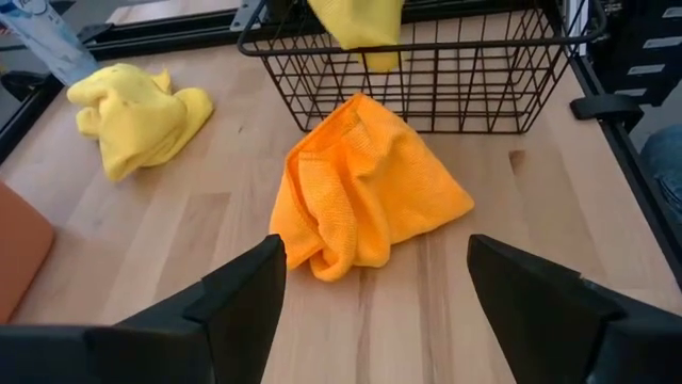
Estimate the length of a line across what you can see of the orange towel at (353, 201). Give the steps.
Actual size ≈ 11.0 cm
Opposite edges: (301, 140), (391, 246)
Apparent size = sqrt((391 - 301)^2 + (246 - 140)^2) = 139 px
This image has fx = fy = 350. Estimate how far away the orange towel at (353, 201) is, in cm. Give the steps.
Distance = focal length * actual size / apparent size = 350 * 11.0 / 139 = 27.7 cm
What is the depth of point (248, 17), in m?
0.535
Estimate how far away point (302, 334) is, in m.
0.273
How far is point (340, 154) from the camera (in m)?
0.262
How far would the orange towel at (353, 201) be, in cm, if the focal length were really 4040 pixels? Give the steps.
Distance = focal length * actual size / apparent size = 4040 * 11.0 / 139 = 319.7 cm
